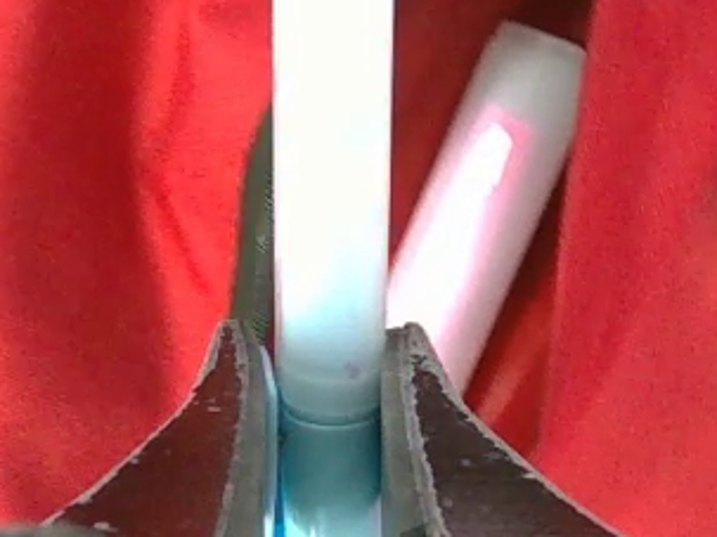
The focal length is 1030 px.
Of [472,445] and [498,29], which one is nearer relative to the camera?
[472,445]

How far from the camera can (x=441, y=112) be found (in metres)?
0.211

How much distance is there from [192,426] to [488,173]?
0.385 ft

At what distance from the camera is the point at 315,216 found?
12.3cm

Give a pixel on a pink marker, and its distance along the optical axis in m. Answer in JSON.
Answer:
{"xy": [488, 206], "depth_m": 0.207}

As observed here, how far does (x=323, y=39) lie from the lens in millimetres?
117

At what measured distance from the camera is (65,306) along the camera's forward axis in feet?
0.640

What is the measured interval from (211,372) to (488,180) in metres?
0.101

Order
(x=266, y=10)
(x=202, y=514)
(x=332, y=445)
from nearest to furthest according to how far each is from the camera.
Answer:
1. (x=202, y=514)
2. (x=332, y=445)
3. (x=266, y=10)

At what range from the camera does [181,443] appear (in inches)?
3.86

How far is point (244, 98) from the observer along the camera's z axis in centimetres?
18.2

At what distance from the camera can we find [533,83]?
0.203m

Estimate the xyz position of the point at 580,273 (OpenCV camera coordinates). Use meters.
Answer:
(0.036, 0.001, 0.169)

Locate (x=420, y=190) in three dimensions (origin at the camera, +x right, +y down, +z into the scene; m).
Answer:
(0.013, -0.017, 0.215)

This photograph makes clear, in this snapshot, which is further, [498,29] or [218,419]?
[498,29]

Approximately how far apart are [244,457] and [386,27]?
5.3cm

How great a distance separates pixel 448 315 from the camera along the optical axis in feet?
0.691

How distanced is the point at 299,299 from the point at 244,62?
2.67 inches
